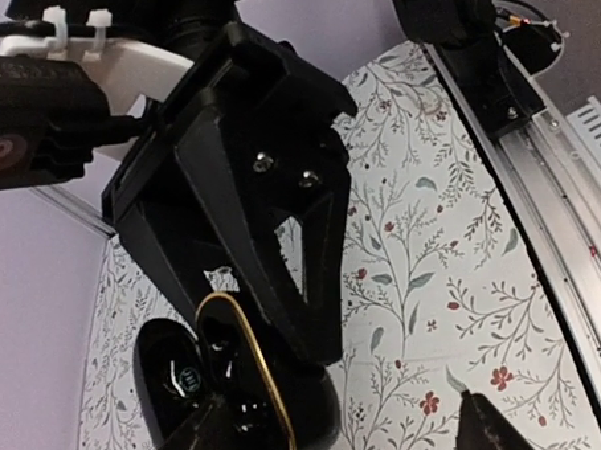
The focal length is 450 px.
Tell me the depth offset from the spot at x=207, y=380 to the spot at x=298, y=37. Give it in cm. 50.9
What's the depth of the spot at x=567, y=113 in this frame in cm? 38.0
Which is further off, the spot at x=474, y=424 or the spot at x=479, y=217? spot at x=479, y=217
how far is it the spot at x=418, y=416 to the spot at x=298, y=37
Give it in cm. 53.5
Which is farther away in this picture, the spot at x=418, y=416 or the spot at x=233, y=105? spot at x=418, y=416
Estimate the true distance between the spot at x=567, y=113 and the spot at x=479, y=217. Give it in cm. 14.1
